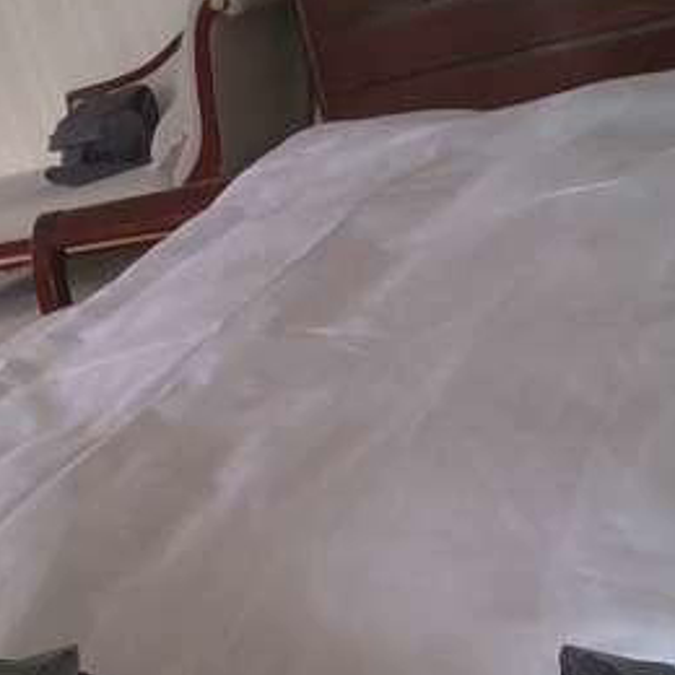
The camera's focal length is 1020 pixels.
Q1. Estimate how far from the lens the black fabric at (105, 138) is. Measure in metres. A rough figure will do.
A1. 3.31 m

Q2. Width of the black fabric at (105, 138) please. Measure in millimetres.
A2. 248 mm

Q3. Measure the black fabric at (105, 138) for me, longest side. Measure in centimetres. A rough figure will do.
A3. 36 cm

